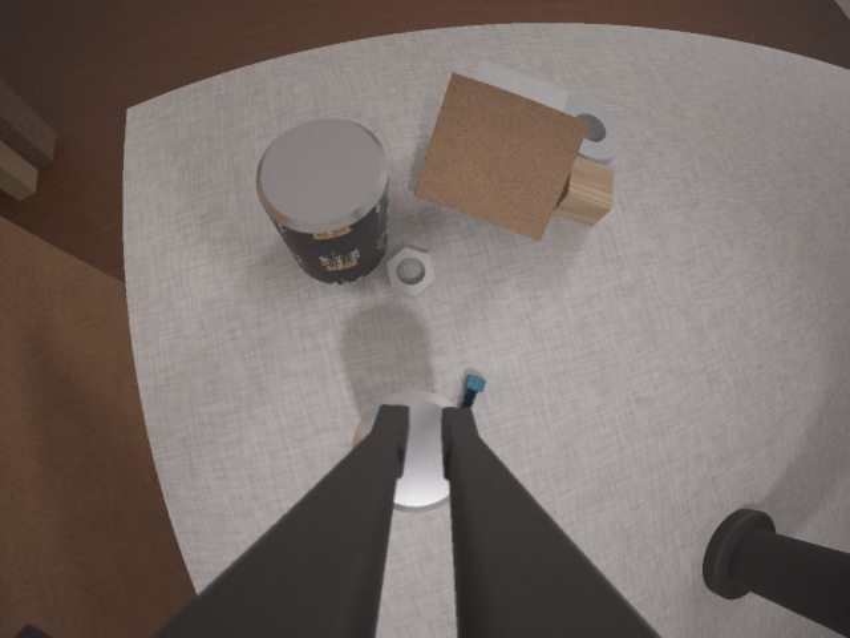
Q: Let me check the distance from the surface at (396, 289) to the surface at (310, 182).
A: 0.110 metres
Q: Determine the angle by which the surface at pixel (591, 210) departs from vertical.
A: 1°
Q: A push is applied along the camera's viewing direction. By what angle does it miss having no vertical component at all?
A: 78°
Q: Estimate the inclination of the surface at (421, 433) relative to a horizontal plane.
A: 0°
